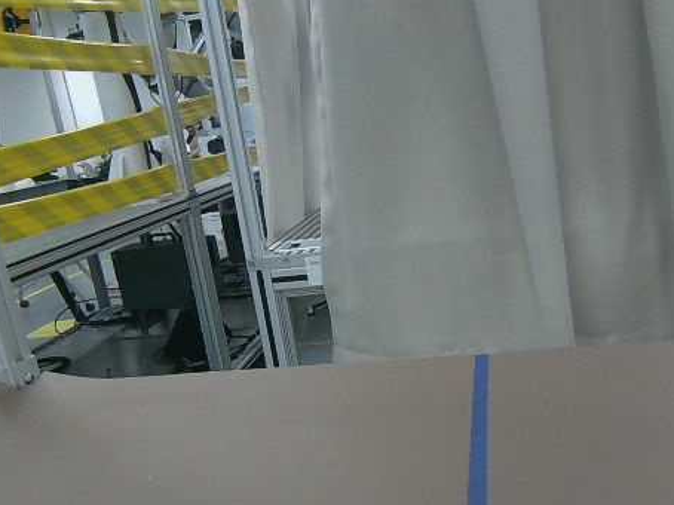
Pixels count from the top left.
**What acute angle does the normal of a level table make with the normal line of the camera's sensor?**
79°

